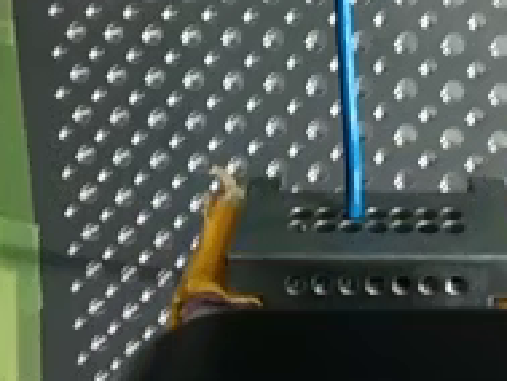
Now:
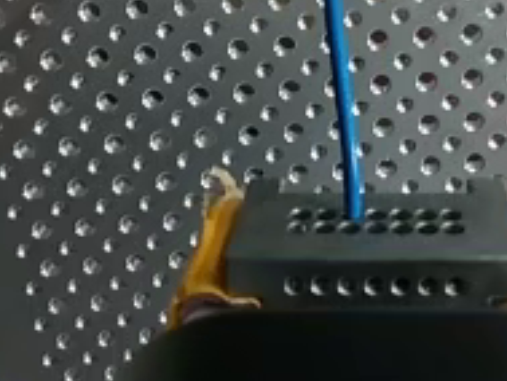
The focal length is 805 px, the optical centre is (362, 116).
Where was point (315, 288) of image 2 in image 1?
moved
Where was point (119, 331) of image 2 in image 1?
out of view
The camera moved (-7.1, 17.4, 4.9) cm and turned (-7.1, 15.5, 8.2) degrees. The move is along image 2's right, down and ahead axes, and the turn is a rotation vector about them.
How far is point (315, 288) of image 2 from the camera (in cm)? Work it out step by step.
Match in image 1: it moved, so can't triangulate
Estimated depth ≈ 11.8 cm
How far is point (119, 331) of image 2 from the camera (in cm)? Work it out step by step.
Match in image 1: out of view, so can't triangulate
Estimated depth ≈ 39.3 cm
